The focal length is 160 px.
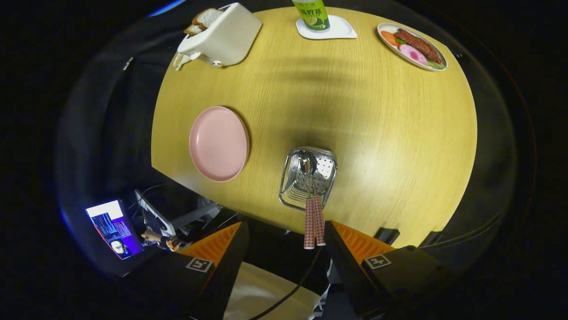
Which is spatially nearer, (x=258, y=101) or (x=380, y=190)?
(x=380, y=190)

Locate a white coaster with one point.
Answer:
(341, 29)

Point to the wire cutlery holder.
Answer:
(308, 178)

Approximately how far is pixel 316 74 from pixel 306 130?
142mm

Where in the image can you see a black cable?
(282, 299)

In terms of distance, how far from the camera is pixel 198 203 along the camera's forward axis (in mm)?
1293

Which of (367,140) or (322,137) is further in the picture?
(322,137)

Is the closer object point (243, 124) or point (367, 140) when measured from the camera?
point (367, 140)

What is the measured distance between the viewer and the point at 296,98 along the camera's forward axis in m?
0.304

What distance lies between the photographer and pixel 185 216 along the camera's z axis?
1.085 meters

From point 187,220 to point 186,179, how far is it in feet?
3.181

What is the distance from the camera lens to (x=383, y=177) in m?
0.254

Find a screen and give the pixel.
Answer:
(114, 229)

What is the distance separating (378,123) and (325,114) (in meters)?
0.103

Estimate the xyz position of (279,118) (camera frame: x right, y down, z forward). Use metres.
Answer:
(-0.010, -0.100, 0.324)

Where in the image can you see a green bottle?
(310,9)

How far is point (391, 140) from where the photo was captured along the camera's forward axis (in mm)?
241

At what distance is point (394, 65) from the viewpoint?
0.210 m

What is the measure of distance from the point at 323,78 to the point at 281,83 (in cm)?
9.2

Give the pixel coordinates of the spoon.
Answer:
[308,224]

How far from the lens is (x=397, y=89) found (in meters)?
0.220

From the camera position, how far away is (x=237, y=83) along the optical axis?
35.5 centimetres

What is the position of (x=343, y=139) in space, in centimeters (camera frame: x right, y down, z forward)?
(11.0, -4.5, 27.7)
